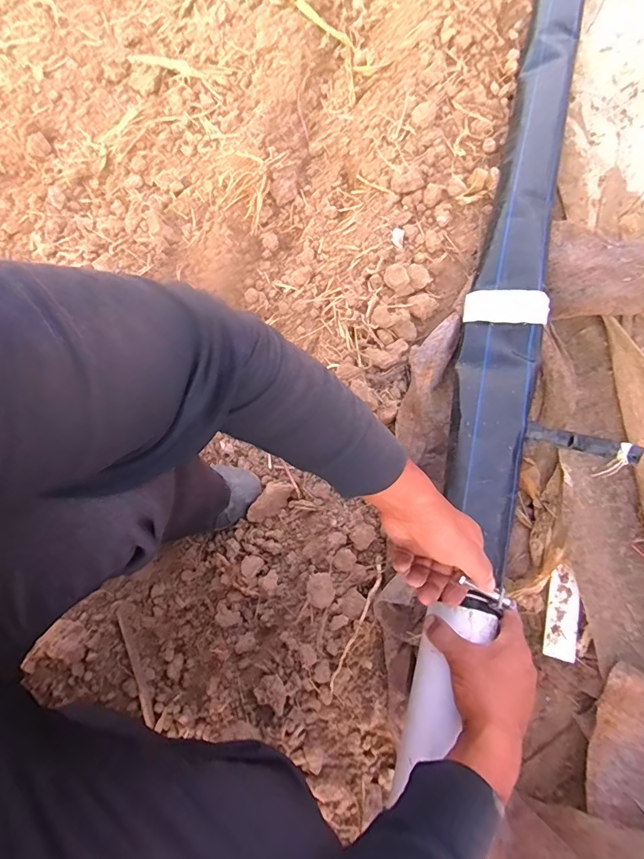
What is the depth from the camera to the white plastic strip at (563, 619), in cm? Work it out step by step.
Opposite edges: (567, 565), (558, 660)
True size across the view ~ 12.5 cm
Size in the image = sqrt((567 - 558)**2 + (660 - 565)**2) = 95 px
Focal length ~ 450 px
Distance = focal length * true size / size in the image = 450 * 12.5 / 95 = 59.2 cm
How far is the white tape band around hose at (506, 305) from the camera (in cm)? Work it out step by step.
Opposite edges: (463, 306), (550, 309)
True size across the view ~ 12.7 cm
Size in the image = sqrt((550 - 463)**2 + (309 - 306)**2) = 87 px
Distance = focal length * true size / size in the image = 450 * 12.7 / 87 = 65.7 cm
